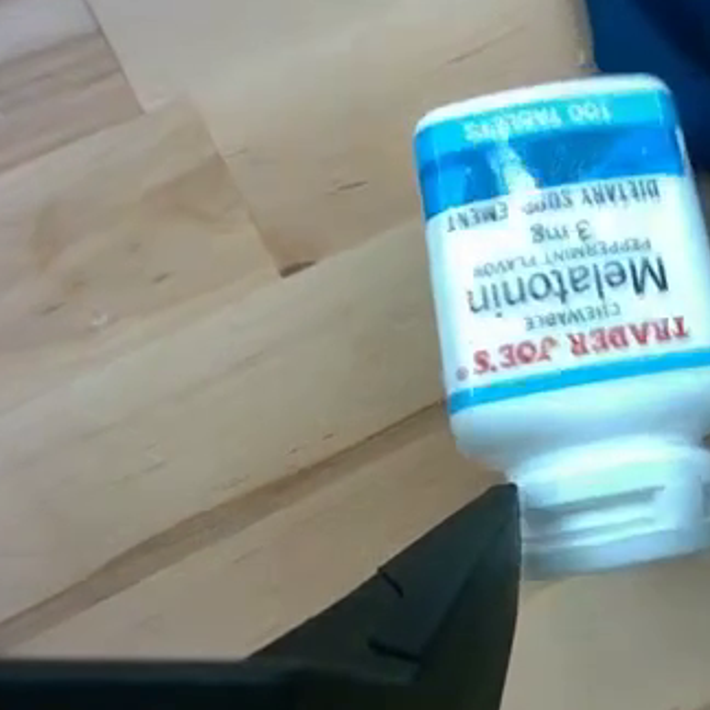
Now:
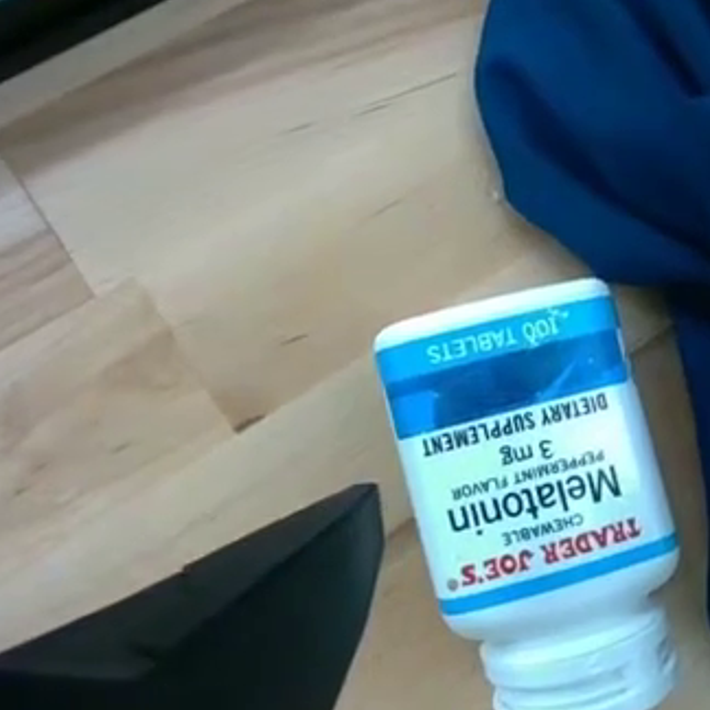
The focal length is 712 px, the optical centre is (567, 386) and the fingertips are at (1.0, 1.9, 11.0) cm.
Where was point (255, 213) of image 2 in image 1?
[324, 42]
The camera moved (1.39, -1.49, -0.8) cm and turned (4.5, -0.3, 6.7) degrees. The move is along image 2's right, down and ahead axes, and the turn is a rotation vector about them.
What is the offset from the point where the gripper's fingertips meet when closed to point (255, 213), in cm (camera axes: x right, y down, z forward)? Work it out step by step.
Same point in image 1: (324, 42)
Lens distortion: small
Corrected for the turn = (324, 42) rotated by (-4.5, 0.3, -6.7) degrees = (302, 138)
Disparity in y = 138 - 213 = -75 px
Pixels from centre = 138 - 386 = -248 px
Depth = (focal length * move down - pixels from centre * move ahead) / disparity = (712 * (-1.49) - (-248) * (-0.8)) / (-75) = (-1060.88 - 198.4) / (-75) = -1259.28 / (-75) = 16.8 cm
Right of the camera = (x - centre x) * depth / focal length = (255 - 567) * 16.8 / 712 = -7.4 cm
Down from the camera = (y - centre y) * depth / focal length = (213 - 386) * 16.8 / 712 = -4.1 cm
Offset = (right, down, depth) - fingertips = (-7.4, -4.1, 16.8) - (1.0, 1.9, 11.0) = (-8.4, -6.0, 5.8) cm
Would the fingertips close on that exact spot? no
